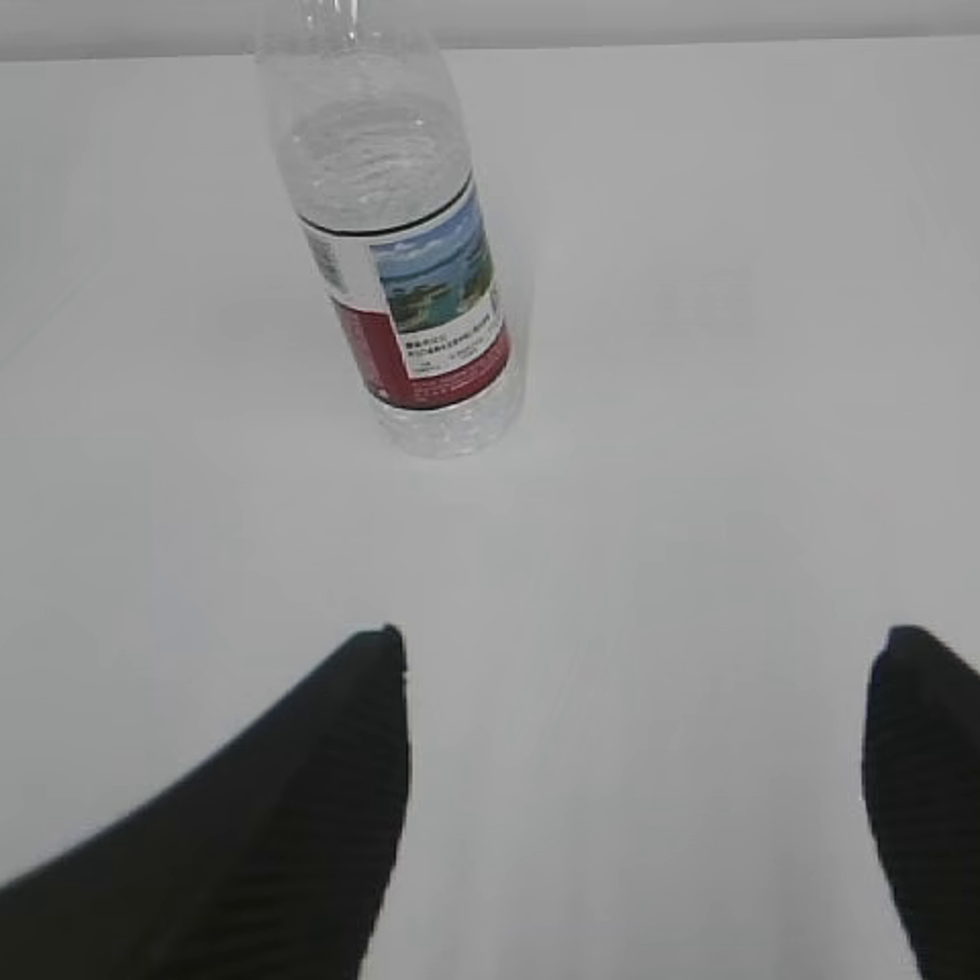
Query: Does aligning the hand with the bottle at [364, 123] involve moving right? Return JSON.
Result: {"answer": false}
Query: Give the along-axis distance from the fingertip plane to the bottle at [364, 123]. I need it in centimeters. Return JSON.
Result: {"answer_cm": 23.4}
